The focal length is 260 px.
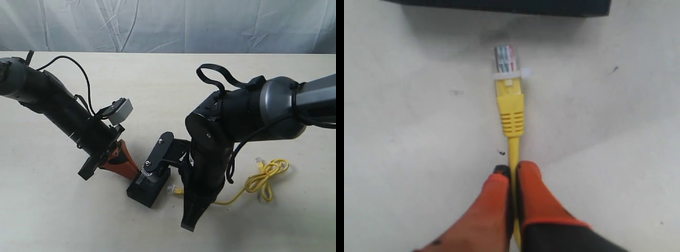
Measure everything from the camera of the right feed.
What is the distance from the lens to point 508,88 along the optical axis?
11.2 cm

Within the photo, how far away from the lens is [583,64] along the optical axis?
132 millimetres

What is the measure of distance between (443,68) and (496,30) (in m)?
0.03

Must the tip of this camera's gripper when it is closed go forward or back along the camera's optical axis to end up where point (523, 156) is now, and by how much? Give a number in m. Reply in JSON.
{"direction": "forward", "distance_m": 0.026}

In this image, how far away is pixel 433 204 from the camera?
152 millimetres

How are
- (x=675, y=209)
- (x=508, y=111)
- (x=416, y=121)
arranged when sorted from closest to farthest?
(x=508, y=111)
(x=416, y=121)
(x=675, y=209)

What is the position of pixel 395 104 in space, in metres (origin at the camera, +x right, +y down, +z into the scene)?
(-0.059, -0.006, 0.134)

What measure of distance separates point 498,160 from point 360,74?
8.2 cm

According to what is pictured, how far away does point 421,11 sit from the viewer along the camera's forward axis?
0.12m

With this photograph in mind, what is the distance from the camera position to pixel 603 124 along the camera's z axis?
0.14m

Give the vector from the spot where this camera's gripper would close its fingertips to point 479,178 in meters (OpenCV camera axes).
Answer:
(-0.020, 0.002, 0.029)

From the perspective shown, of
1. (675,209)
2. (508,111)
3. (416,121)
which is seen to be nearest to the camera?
(508,111)

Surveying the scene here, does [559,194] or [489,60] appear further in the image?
[559,194]

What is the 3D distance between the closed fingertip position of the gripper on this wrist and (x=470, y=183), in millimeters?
39

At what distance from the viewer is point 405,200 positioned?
0.15 m

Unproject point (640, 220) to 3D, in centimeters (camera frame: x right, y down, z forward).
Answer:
(8.1, 6.5, 16.4)

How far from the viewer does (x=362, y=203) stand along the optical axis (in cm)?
15.0

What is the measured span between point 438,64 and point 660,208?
0.512 feet

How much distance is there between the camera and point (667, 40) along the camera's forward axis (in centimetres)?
13.1

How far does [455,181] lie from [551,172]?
55 millimetres

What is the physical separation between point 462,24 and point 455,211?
105 millimetres

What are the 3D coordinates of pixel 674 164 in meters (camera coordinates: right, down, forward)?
(0.096, 0.028, 0.153)

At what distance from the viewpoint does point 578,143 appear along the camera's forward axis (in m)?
0.14

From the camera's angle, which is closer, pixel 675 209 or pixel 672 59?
pixel 672 59

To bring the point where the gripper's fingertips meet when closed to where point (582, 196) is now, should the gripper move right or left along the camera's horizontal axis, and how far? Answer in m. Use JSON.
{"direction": "right", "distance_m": 0.041}

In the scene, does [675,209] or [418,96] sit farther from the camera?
[675,209]

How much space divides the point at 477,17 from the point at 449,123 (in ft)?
0.18
